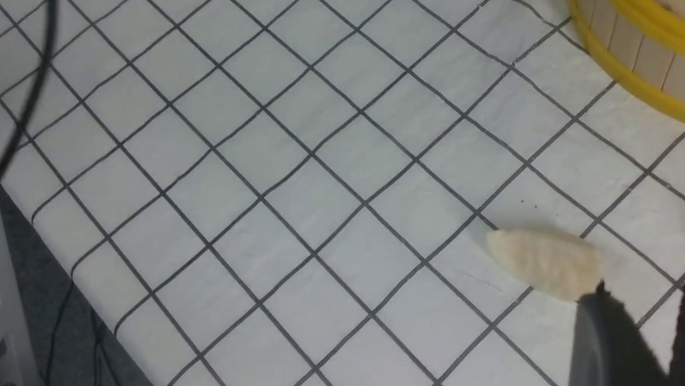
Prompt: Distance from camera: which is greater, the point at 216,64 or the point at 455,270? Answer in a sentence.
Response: Comparing how far the point at 216,64 and the point at 455,270 are from the camera, the farther is the point at 216,64.

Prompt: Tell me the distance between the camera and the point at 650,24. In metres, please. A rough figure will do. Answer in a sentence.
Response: The distance between the camera and the point at 650,24 comes out to 0.33 m.

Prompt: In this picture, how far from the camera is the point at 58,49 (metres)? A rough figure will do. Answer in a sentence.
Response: The camera is separated from the point at 58,49 by 0.48 m.

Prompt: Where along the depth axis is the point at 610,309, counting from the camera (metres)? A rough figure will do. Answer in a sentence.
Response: In this image, the depth of the point at 610,309 is roughly 0.10 m.

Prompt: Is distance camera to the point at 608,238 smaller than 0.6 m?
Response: yes

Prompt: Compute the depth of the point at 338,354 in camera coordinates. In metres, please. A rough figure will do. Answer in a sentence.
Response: The distance from the camera to the point at 338,354 is 0.35 m.

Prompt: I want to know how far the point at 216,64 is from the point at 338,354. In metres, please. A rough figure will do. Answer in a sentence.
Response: As the crow flies, the point at 216,64 to the point at 338,354 is 0.21 m.

